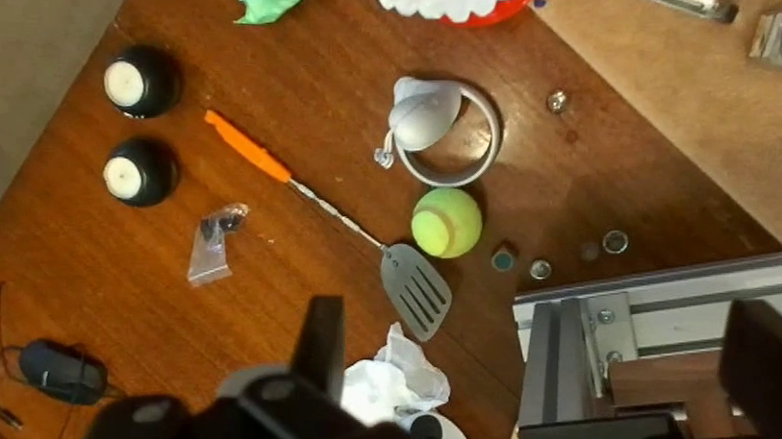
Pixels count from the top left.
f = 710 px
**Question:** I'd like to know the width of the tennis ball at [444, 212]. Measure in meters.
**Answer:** approximately 0.061 meters

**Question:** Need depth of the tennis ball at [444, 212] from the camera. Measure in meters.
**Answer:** approximately 0.606 meters

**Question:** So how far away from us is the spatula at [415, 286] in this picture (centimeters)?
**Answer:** approximately 67.0 centimeters

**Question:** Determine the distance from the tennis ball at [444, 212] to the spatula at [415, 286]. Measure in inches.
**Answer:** approximately 3.8 inches

